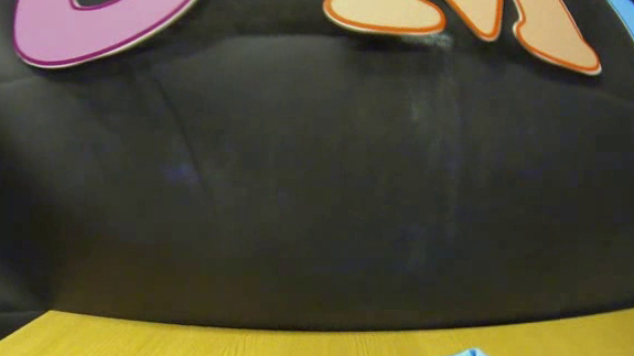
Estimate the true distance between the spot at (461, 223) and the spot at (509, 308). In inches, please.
roughly 5.2 inches
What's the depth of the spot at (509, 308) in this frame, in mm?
roughly 323 millimetres
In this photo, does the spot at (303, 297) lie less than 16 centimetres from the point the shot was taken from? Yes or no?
no
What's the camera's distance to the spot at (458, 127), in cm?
roughly 30.7 centimetres
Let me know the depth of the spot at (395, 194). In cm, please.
roughly 30.9 centimetres
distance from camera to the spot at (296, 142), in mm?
roughly 306 millimetres
